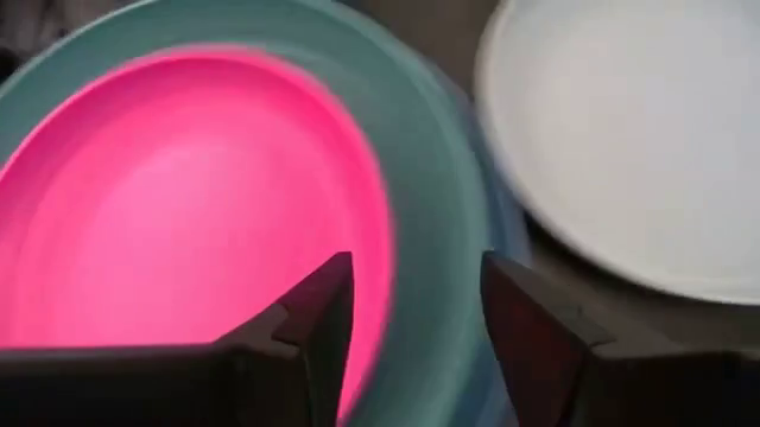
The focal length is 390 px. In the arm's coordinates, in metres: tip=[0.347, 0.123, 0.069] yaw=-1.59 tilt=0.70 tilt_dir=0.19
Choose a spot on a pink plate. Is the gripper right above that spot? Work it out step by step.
Pink plate: pixel (191, 183)
Where the gripper would land: (429, 303)
Offset right in the picture ≈ -0.108 m
Offset up in the picture ≈ 0.054 m
Picture right, in the arm's axes = (cos(yaw), sin(yaw)) = (cos(-1.59), sin(-1.59)) = (-0.019, -1.000)
Picture up, in the arm's axes = (-sin(yaw), cos(yaw)) = (1.000, -0.019)
Move = offset right × picture right + offset up × picture up = -0.108 × (-0.019, -1.000) + 0.054 × (1.000, -0.019) = (0.056, 0.107) m
New position = tip + move = (0.347, 0.123) + (0.056, 0.107) = (0.403, 0.230) m
Length of the move = √(0.056² + 0.107²) = 0.121 m
Lined up (within 0.02 m)? 0.121 ≥ 0.02, so no
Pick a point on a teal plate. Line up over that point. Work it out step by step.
Teal plate: pixel (315, 33)
Where the gripper would land: (429, 303)
Offset right in the picture ≈ -0.048 m
Offset up in the picture ≈ 0.124 m
Picture right, in the arm's axes = (cos(yaw), sin(yaw)) = (cos(-1.59), sin(-1.59)) = (-0.019, -1.000)
Picture up, in the arm's axes = (-sin(yaw), cos(yaw)) = (1.000, -0.019)
Move = offset right × picture right + offset up × picture up = -0.048 × (-0.019, -1.000) + 0.124 × (1.000, -0.019) = (0.125, 0.046) m
New position = tip + move = (0.347, 0.123) + (0.125, 0.046) = (0.472, 0.169) m
Length of the move = √(0.125² + 0.046²) = 0.133 m
Lined up before moving (within 0.02 m)? 0.133 ≥ 0.02, so no
